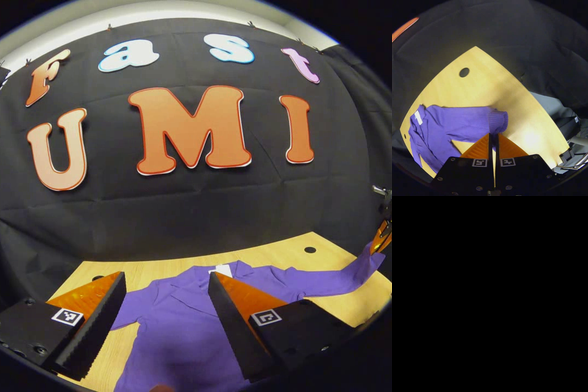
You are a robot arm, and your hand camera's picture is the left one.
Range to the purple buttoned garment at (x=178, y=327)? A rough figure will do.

Estimated at 33 centimetres.

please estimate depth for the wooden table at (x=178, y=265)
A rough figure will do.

I'd say 67 centimetres.

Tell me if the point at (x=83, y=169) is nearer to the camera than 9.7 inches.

no

